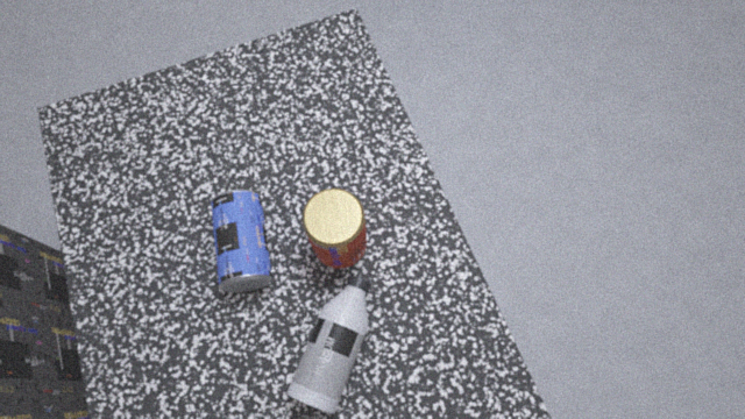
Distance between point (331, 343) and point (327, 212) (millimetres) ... 153
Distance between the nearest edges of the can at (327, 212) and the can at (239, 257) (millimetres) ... 56
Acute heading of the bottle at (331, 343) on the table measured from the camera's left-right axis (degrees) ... 69
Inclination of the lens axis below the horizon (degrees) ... 69
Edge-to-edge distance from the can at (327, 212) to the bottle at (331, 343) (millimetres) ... 18
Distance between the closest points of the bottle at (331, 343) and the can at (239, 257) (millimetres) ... 77
